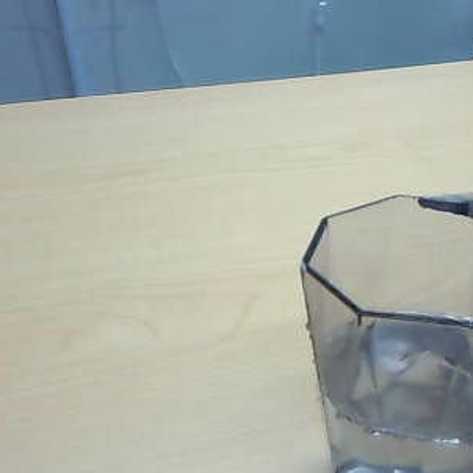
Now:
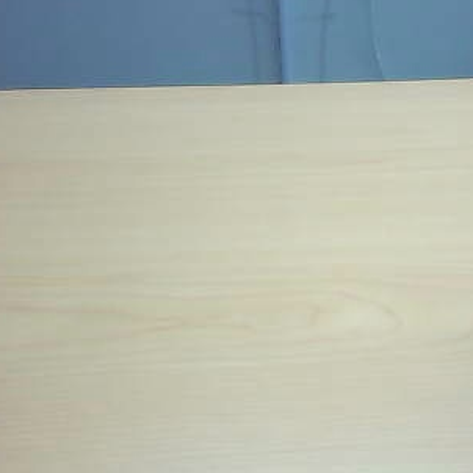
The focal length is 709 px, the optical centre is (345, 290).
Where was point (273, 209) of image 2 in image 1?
[28, 233]
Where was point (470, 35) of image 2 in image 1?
[265, 38]
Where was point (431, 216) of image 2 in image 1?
[197, 223]
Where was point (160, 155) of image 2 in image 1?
out of view
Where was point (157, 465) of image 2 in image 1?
out of view
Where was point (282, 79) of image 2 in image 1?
[76, 94]
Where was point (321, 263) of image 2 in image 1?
[79, 284]
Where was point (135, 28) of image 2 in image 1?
out of view
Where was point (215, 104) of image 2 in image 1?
out of view
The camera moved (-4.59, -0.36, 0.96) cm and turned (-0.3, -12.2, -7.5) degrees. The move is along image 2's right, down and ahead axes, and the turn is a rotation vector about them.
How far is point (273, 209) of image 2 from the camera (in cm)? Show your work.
Match in image 1: (28, 233)
Lens distortion: small
Corrected for the turn = (28, 233) rotated by (0.3, 12.2, 7.5) degrees = (205, 204)
Shift in x = 205 − 273 = -68 px
Pixels from centre = 205 − 345 = -140 px
Depth = (focal length × move right − pixels from centre × move ahead) ÷ shift = (709 × (-4.59) − (-140) × 0.96) ÷ (-68) = (-3254.31 − (-134.4)) ÷ (-68) = -3119.91 ÷ (-68) = 45.9 cm
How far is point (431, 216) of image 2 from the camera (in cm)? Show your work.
Match in image 1: (197, 223)
Lens distortion: small
Corrected for the turn = (197, 223) rotated by (0.3, 12.2, 7.5) degrees = (360, 212)
Shift in x = 360 − 431 = -71 px
Pixels from centre = 360 − 345 = 15 px
Depth = (focal length × move right − pixels from centre × move ahead) ÷ shift = (709 × (-4.59) − 15 × 0.96) ÷ (-71) = (-3254.31 − 14.4) ÷ (-71) = -3268.71 ÷ (-71) = 46.0 cm
